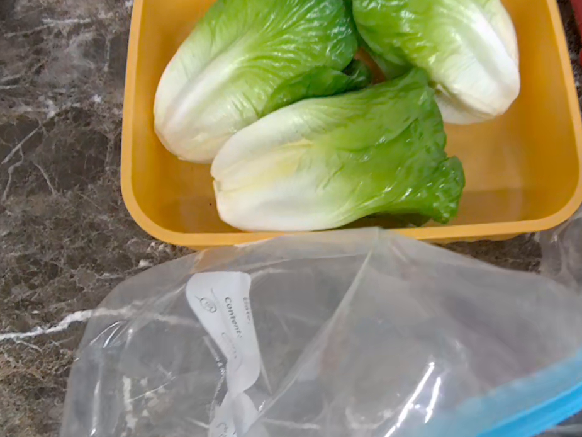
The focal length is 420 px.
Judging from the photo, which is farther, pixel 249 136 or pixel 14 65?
pixel 14 65

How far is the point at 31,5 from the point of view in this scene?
1.568 ft

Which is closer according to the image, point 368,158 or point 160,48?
point 368,158

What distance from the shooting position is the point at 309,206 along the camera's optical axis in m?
0.30

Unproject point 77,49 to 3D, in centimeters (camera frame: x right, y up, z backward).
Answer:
(-20.6, 15.1, -45.7)

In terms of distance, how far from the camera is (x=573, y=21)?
1.444ft

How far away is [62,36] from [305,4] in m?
0.27

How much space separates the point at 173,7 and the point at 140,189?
0.17m

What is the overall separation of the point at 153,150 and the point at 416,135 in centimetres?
21.1

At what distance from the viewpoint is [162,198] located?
0.37 metres

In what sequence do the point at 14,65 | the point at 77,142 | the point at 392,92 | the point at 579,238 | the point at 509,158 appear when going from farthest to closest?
1. the point at 14,65
2. the point at 77,142
3. the point at 509,158
4. the point at 579,238
5. the point at 392,92

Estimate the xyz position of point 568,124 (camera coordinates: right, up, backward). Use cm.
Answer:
(22.2, 6.9, -32.8)

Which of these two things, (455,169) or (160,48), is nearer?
(455,169)

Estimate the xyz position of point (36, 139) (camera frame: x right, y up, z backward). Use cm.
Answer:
(-23.2, 6.5, -42.5)

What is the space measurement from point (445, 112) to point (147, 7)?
0.877ft

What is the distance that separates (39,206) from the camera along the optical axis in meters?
0.40

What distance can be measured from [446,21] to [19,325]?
1.343 ft

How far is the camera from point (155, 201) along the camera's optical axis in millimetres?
353

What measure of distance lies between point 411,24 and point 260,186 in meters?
0.16

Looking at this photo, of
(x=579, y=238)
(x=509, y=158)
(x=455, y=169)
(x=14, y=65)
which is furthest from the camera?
(x=14, y=65)

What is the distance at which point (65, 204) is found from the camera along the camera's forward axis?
0.40 metres

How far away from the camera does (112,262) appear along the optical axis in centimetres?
38.0

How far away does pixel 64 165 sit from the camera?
414mm
